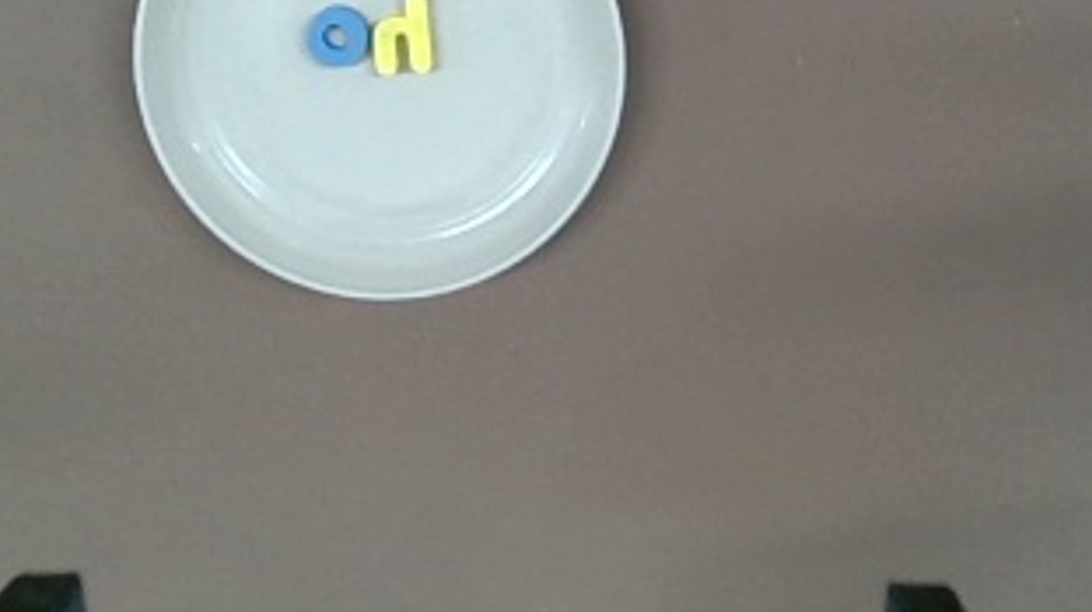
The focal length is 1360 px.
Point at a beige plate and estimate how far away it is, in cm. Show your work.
Location: (386, 208)
Opposite edges: (134, 61), (628, 61)
Apparent span = 628 - 134 = 494 px
Real span ~ 20.0 cm
Depth = focal length * real span / apparent span = 1360 * 20.0 / 494 = 55.1 cm
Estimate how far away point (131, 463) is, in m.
0.62
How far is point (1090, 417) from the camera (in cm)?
62.3
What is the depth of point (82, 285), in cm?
59.5
